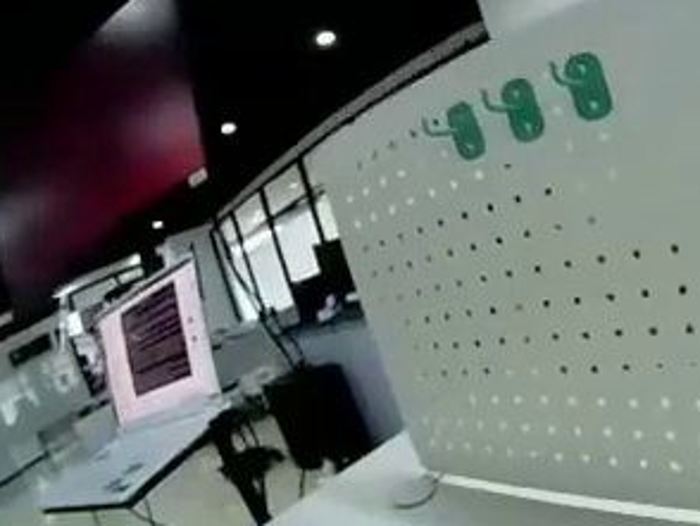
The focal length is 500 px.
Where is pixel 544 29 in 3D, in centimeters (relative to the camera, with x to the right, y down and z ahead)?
(11.1, -16.0, 28.9)

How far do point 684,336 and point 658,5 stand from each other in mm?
208

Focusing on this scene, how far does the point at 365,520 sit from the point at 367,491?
62mm

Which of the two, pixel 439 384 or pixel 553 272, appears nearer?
pixel 553 272

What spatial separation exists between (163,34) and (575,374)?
0.684 m

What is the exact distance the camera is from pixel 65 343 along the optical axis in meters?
5.359

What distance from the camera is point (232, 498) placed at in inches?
109.57

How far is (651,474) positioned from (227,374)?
496.8 cm

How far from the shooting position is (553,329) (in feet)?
1.107

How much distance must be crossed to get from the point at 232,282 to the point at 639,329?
6207mm

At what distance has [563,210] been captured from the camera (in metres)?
0.310

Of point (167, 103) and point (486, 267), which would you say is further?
point (167, 103)

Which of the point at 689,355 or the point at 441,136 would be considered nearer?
the point at 689,355

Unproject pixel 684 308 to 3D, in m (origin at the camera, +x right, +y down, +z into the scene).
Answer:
(0.198, 0.019, 0.254)

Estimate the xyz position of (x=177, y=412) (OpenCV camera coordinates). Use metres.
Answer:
(-0.304, 0.231, 0.801)

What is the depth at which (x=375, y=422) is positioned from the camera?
2.537 meters

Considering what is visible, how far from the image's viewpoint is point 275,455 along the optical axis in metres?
3.126

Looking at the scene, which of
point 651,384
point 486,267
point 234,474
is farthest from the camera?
point 234,474

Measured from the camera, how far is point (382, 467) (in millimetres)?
586

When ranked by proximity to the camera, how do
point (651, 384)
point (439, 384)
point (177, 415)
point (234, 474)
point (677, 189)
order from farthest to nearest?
point (234, 474), point (177, 415), point (439, 384), point (651, 384), point (677, 189)

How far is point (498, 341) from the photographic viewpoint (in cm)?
38.3

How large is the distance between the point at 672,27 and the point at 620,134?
77mm

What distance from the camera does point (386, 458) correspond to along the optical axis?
0.611m
